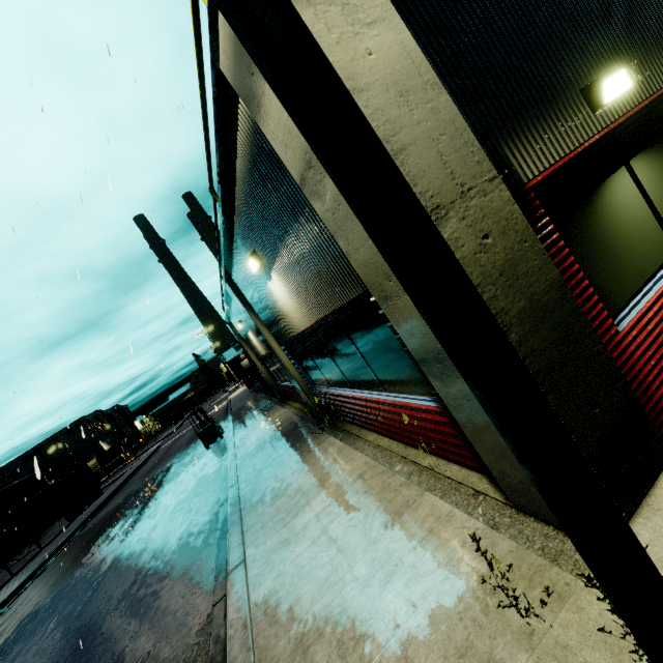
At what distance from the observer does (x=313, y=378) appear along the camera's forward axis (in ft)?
30.6

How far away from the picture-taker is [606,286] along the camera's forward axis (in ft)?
10.5

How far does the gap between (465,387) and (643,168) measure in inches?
130

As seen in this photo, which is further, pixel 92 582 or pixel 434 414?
pixel 92 582

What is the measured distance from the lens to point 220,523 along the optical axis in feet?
25.7

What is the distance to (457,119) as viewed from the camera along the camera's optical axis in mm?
2459

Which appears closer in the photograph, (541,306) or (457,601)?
(541,306)

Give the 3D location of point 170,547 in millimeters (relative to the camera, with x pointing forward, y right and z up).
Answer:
(8648, -4203, -5635)

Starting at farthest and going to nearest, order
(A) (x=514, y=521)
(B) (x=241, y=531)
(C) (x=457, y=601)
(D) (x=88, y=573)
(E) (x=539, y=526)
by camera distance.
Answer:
(D) (x=88, y=573), (B) (x=241, y=531), (A) (x=514, y=521), (E) (x=539, y=526), (C) (x=457, y=601)

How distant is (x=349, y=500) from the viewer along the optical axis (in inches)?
195

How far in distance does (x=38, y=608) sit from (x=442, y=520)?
599 inches

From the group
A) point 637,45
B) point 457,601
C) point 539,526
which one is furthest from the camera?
point 637,45

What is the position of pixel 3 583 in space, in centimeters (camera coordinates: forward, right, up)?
(2291, -2266, -1743)

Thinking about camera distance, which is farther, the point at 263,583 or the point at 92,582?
the point at 92,582

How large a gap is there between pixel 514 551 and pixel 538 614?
0.63 meters

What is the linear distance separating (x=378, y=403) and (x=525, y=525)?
272 cm

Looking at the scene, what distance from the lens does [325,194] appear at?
2.77 m

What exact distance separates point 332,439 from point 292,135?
645 centimetres

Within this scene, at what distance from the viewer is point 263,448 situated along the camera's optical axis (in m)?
10.8

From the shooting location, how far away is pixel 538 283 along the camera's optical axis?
249cm

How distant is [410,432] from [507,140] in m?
3.91

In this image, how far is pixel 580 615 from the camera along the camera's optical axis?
2137mm

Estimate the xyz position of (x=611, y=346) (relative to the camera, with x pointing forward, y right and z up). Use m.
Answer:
(2.93, 2.48, -0.13)
